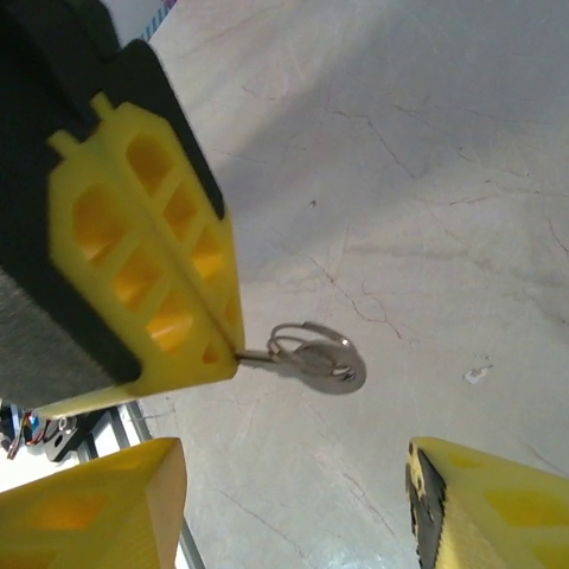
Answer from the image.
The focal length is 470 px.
> To line the hand up with the key at 323,359, how far left or right, and how far up or down? Answer in mm. A rough figure will do.
right 6; up 13
> Ignoring left-right and up-down, how far ahead of the fingers along the approach axis is the key at 323,359? Answer in mm. A rough figure will do. Digits only.
17
